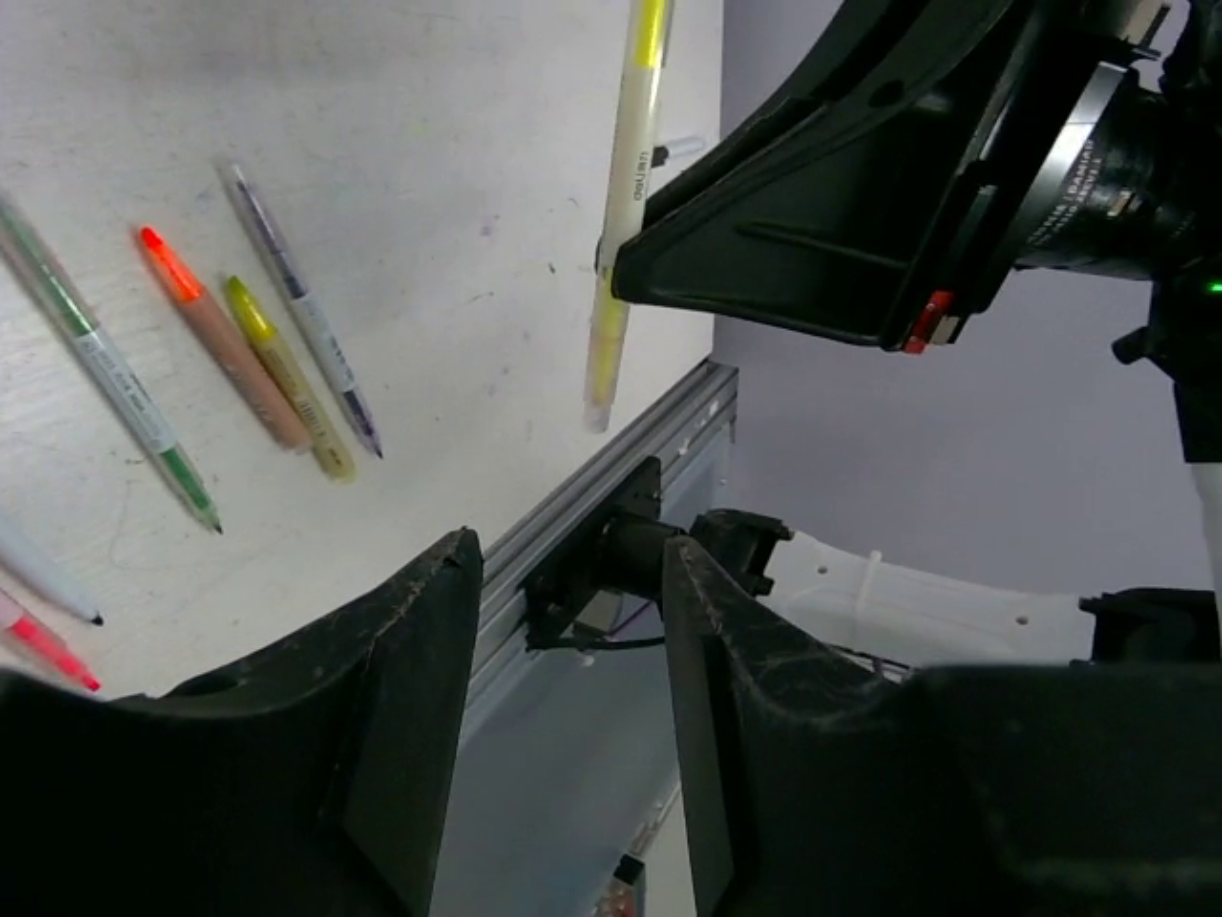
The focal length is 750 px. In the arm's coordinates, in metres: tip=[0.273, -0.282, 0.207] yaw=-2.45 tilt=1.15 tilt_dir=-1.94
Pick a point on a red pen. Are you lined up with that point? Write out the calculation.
Red pen: pixel (79, 669)
Spot straight below the gripper: (34, 405)
Error right in the picture ≈ -0.014 m, after correcting for the viewing angle (in raw pixels, the point is right of the landing spot)
Error up in the picture ≈ -0.091 m
Picture right, in the arm's axes = (cos(yaw), sin(yaw)) = (cos(-2.45), sin(-2.45)) = (-0.770, -0.638)
Picture up, in the arm's axes = (-sin(yaw), cos(yaw)) = (0.638, -0.770)
Move = error right × picture right + error up × picture up = -0.014 × (-0.770, -0.638) + (-0.091) × (0.638, -0.770) = (-0.047, 0.079) m
Target = tip + move = (0.273, -0.282) + (-0.047, 0.079) = (0.226, -0.203) m
Length of the move = √((-0.047)² + 0.079²) = 0.092 m
Lined up (within 0.02 m)? 0.092 ≥ 0.02, so no
